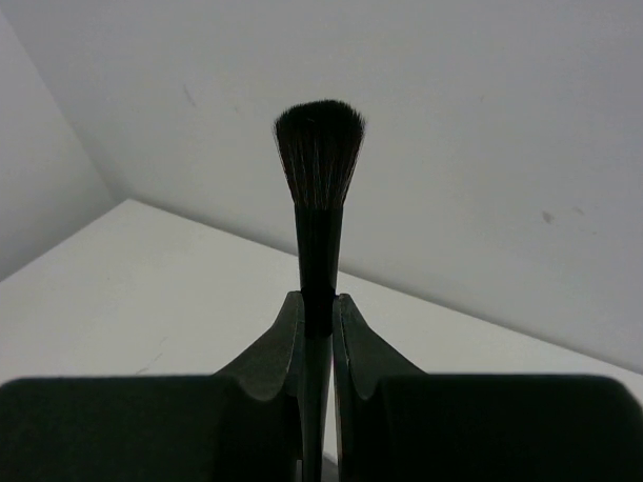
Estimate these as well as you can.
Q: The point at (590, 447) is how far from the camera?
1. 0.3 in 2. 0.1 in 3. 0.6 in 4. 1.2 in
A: 4
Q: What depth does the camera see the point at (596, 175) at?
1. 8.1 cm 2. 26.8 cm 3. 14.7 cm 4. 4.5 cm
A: 2
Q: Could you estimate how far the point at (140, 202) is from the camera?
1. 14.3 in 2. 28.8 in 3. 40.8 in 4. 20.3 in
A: 2
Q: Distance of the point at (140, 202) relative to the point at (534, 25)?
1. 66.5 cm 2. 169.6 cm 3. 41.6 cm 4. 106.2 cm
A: 1
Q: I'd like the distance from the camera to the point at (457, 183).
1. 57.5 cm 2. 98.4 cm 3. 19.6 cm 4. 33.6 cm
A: 4
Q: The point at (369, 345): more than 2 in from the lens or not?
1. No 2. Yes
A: 2
